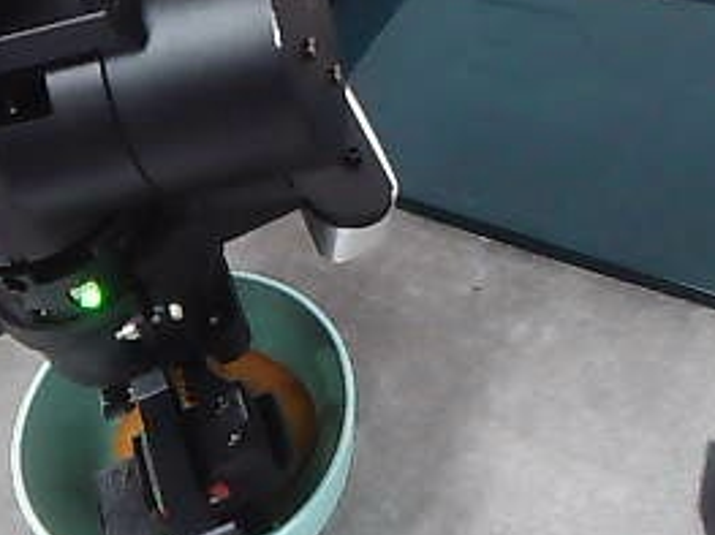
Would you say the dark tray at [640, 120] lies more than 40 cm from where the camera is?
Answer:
yes
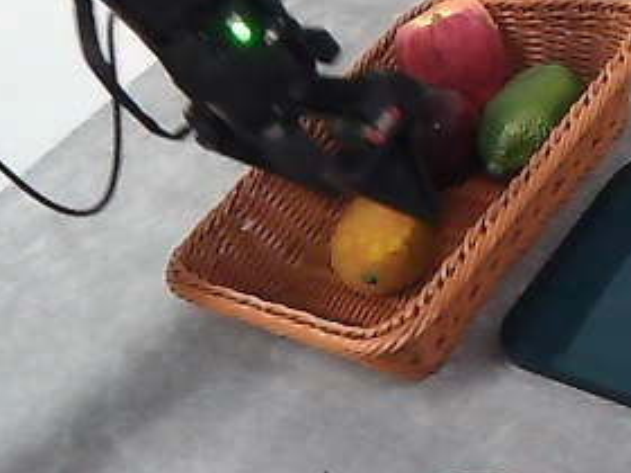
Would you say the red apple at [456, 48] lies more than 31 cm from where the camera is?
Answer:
yes
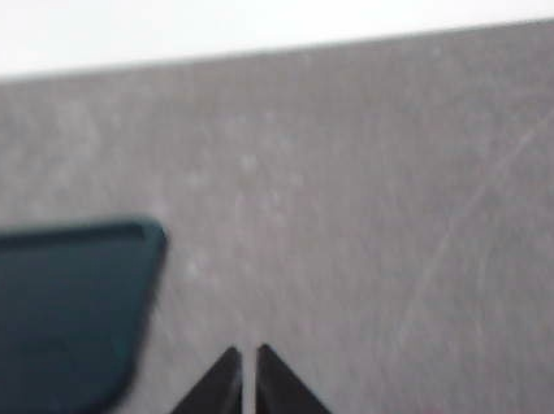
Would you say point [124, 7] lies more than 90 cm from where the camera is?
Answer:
no
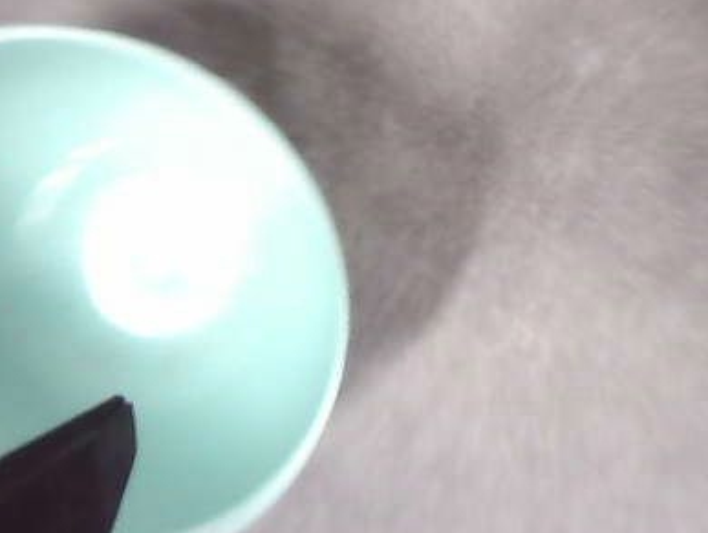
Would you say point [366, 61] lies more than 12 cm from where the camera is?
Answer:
yes
